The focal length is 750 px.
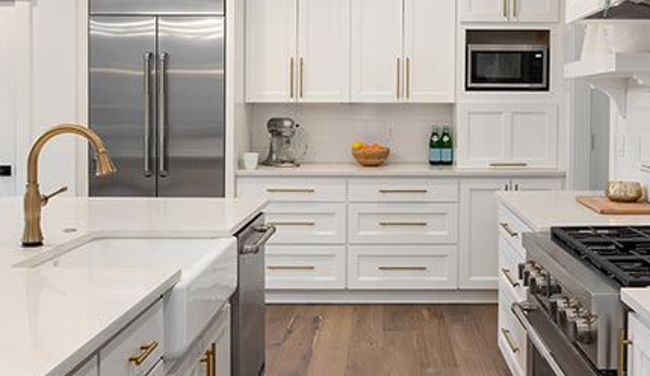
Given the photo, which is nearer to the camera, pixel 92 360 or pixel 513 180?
pixel 92 360

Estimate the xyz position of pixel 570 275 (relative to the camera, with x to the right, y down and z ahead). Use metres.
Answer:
(0.66, 0.24, 1.98)

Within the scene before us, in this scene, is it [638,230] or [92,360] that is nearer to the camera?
[92,360]

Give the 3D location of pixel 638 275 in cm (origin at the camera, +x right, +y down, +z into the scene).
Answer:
(77, 22, 181)

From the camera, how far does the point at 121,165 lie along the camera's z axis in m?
5.03

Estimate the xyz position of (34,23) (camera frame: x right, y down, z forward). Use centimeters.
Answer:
(-187, -107, 498)

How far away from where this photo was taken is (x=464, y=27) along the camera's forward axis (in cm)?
501

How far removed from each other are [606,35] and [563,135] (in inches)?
77.2

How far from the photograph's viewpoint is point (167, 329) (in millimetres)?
1912

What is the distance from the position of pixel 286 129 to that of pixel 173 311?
3.50m

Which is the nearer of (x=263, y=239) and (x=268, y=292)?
(x=263, y=239)

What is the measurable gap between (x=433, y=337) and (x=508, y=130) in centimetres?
154

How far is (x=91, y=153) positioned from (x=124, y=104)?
420 millimetres

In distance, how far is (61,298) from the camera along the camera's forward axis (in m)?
1.62

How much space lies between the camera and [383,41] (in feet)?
16.8

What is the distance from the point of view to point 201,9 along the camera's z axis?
492cm

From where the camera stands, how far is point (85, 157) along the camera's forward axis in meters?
5.11

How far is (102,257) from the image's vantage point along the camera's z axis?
7.99 ft

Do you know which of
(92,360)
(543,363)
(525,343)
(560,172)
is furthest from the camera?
(560,172)

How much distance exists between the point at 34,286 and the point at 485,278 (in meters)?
3.72

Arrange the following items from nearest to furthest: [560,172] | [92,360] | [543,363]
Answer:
[92,360]
[543,363]
[560,172]

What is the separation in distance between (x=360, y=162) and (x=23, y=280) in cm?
356

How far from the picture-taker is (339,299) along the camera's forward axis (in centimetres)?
511
